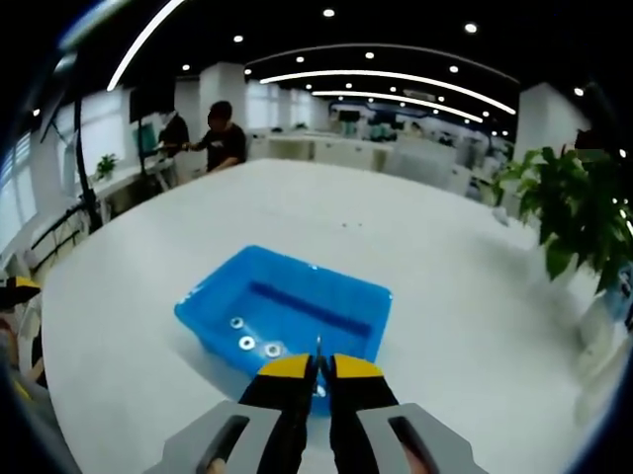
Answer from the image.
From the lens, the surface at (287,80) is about 4029 mm away.
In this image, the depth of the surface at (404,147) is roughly 1194 mm.
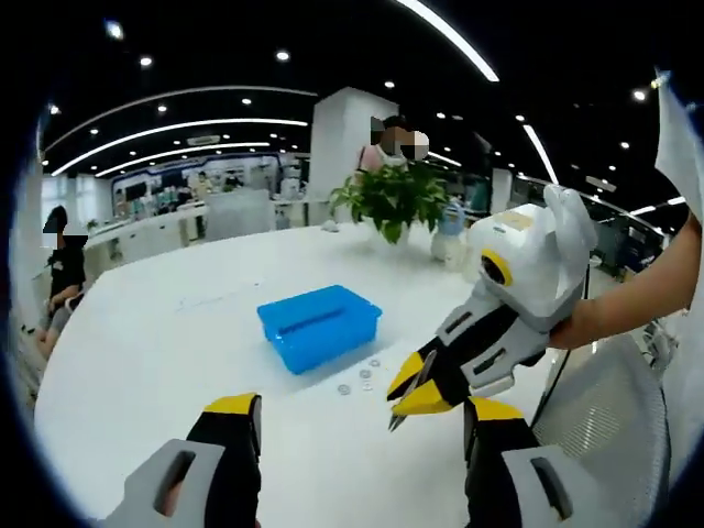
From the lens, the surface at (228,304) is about 448 mm away.
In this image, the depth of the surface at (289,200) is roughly 2938 mm.
